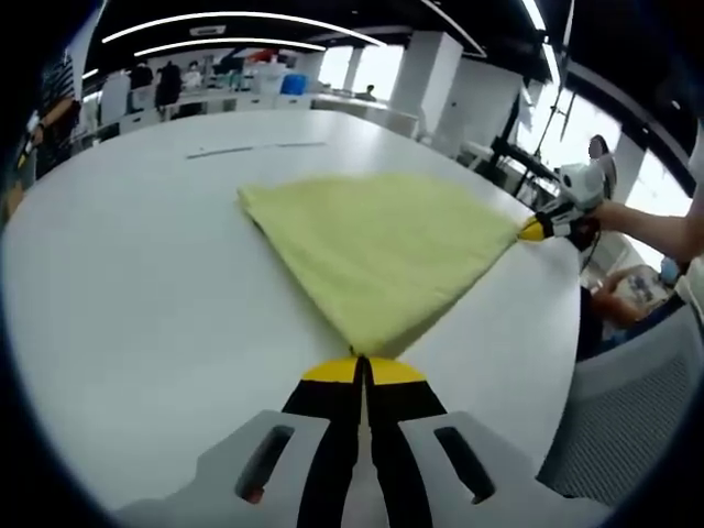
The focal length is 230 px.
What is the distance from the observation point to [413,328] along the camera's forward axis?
0.503 ft

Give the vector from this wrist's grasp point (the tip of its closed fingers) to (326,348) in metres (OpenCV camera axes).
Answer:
(-0.019, 0.003, 0.008)

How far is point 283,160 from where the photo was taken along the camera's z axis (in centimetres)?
33.8

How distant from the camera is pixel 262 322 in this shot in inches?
5.29

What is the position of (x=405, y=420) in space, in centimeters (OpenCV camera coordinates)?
(1.4, 5.3, 6.2)

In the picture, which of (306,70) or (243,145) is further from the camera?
(306,70)

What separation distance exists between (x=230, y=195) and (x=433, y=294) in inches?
9.44

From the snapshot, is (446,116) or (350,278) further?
(446,116)

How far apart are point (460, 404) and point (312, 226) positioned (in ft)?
0.62

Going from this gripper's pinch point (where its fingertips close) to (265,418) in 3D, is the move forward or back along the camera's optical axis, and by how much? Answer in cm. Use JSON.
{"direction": "back", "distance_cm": 6.6}

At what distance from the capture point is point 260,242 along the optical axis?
0.614ft

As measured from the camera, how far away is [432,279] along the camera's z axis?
0.641 feet

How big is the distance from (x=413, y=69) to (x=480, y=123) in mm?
1568

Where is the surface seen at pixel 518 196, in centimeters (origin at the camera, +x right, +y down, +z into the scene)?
(129.4, -52.4, 156.6)

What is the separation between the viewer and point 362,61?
405.5 centimetres

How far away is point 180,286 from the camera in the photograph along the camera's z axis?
0.13m

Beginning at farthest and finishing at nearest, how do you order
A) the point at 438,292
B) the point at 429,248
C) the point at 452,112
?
the point at 452,112 → the point at 429,248 → the point at 438,292

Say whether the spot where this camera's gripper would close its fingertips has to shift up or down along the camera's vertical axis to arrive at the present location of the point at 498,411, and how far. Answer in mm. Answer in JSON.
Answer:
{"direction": "down", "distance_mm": 53}

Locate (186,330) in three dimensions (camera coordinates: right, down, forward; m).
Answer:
(-0.112, 0.045, 0.112)

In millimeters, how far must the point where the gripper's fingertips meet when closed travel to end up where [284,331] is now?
47

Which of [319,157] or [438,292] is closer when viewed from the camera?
[438,292]

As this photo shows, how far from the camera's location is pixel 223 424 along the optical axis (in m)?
0.08

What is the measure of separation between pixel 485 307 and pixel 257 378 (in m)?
0.19

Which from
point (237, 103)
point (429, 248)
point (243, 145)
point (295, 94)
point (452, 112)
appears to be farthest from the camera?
point (452, 112)

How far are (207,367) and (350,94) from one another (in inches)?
200.18

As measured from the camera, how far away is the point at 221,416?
84mm

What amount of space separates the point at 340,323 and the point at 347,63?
6.24 meters
